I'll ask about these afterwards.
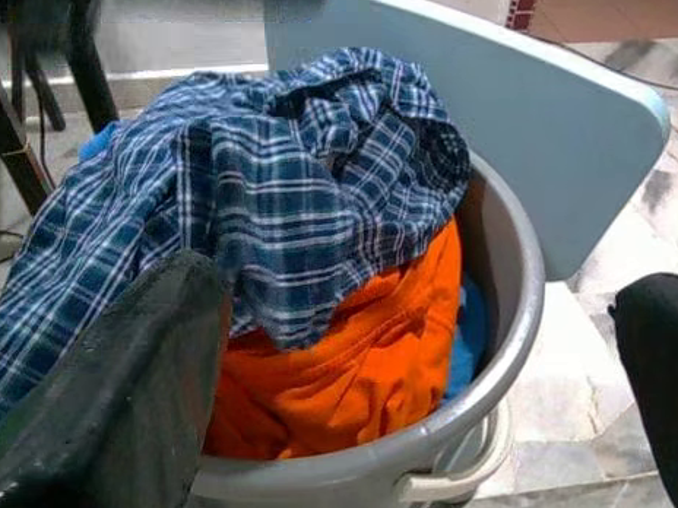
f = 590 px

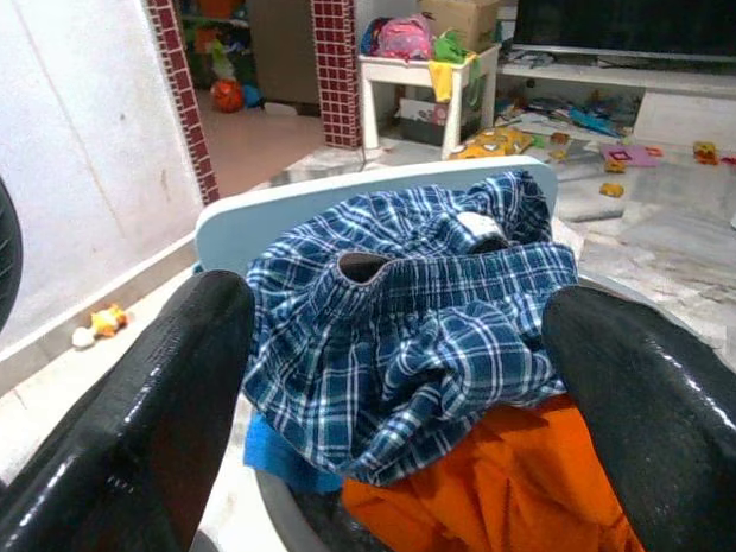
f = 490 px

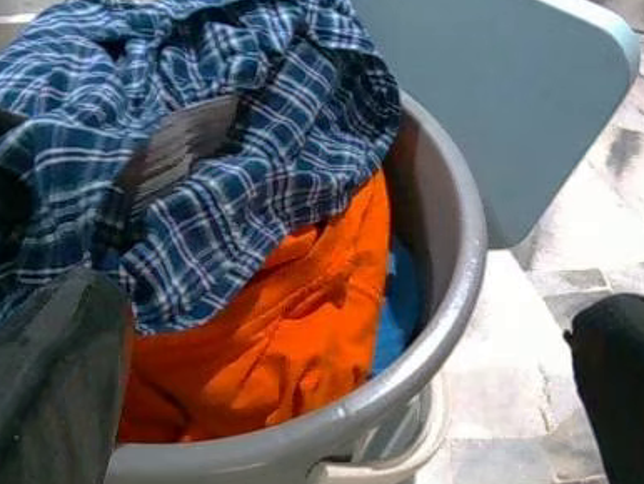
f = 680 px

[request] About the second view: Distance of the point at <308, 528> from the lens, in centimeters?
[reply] I'd say 26.6 cm.
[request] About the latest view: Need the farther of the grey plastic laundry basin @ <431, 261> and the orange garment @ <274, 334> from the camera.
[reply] The grey plastic laundry basin, it's more distant.
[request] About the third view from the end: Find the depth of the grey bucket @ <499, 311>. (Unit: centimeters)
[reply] Somewhere near 42.2 cm.
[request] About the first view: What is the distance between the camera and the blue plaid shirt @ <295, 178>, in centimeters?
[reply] About 31.1 cm from the camera.
